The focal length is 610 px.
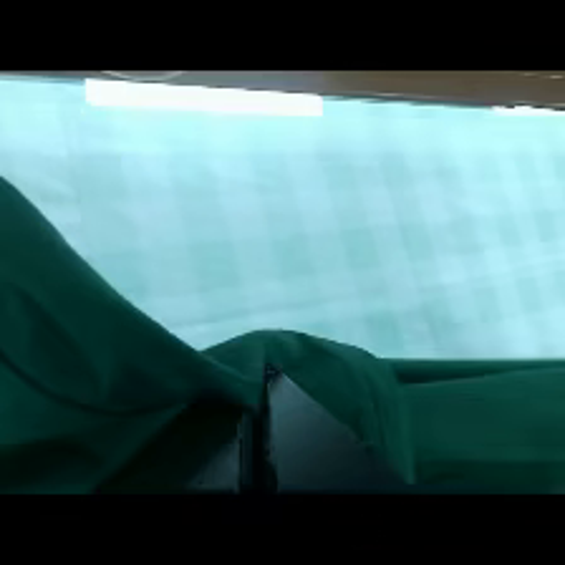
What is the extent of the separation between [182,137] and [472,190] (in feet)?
1.13

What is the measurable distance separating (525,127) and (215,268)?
1.649 ft

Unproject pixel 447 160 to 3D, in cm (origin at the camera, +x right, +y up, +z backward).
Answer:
(20.0, 14.4, -65.7)

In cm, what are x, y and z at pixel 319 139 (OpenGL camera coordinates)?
(5.2, 14.2, -56.5)

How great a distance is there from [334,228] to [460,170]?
0.21m

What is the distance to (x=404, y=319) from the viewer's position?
0.55m

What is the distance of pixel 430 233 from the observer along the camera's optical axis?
609 millimetres

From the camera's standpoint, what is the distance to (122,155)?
454 mm

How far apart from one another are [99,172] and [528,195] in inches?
20.32

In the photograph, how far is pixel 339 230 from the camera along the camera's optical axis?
0.55 m

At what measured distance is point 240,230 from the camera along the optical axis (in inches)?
19.36

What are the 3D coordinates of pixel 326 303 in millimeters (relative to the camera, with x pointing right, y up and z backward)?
(54, -10, -515)

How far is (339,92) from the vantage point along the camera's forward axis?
59.6 centimetres

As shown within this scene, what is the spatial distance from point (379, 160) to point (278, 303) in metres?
0.21

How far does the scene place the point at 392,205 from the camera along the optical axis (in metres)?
0.59

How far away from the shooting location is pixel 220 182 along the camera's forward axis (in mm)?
494

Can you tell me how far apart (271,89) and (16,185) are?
25.2 cm

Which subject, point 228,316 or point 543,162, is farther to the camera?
point 543,162

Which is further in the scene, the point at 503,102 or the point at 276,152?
the point at 503,102

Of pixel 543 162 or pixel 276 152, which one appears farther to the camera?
pixel 543 162

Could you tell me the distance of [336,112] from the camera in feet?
1.93
